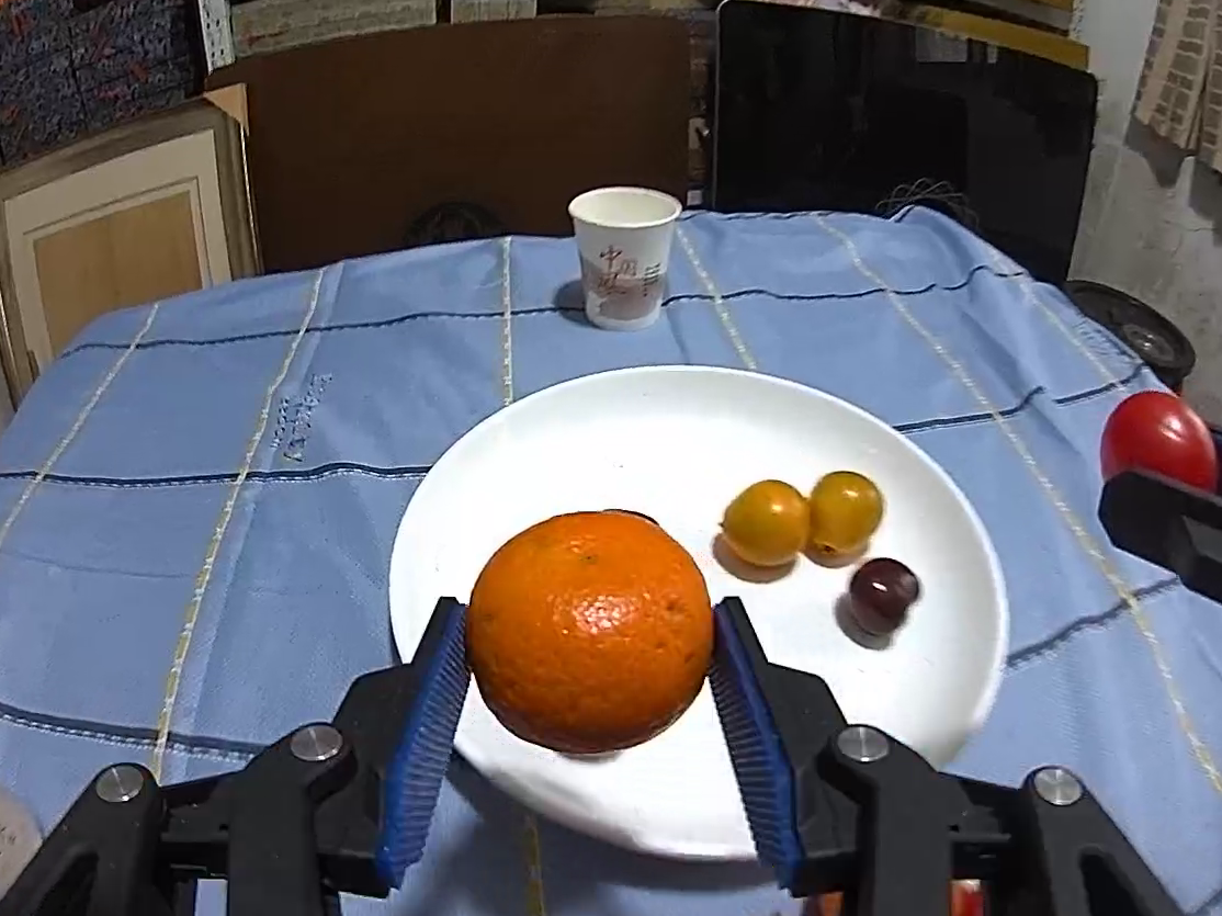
**First claim: the white paper cup is closer to the camera than the large round orange at (591, 633). Second claim: the large round orange at (591, 633) is closer to the camera than the white paper cup. Which should be accepted, the second claim or the first claim? Answer in JSON.**
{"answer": "the second claim"}

**Turn the image upside down: which of the large round orange at (591, 633) or the white paper cup would now appear higher? Answer in JSON.**
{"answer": "the large round orange"}

**Someone ordered these by distance from the lens, farthest first: the white paper cup, then the large round orange at (591, 633). Is that correct or wrong? Answer in JSON.**
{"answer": "correct"}

